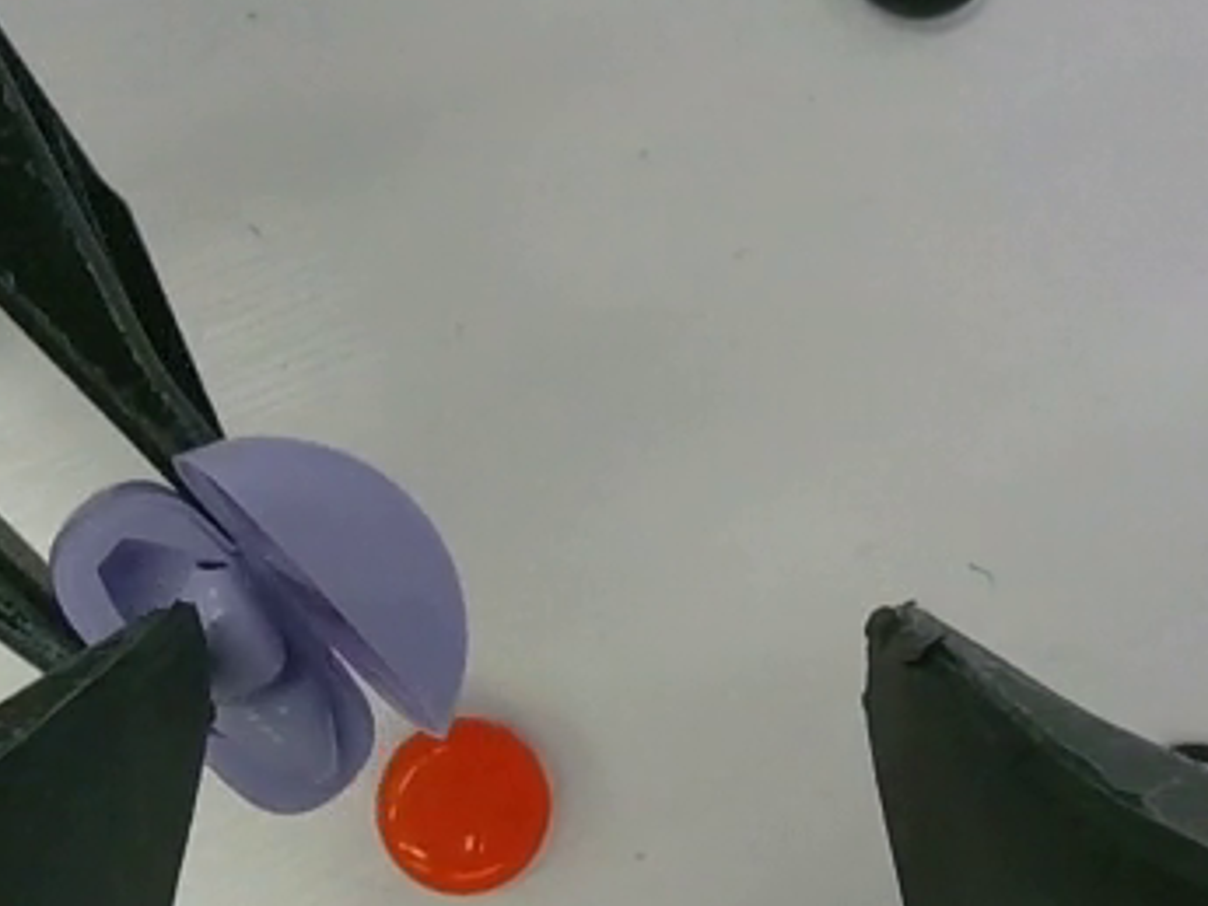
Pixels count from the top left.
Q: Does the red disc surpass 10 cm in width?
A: no
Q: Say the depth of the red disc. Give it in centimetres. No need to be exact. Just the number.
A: 38
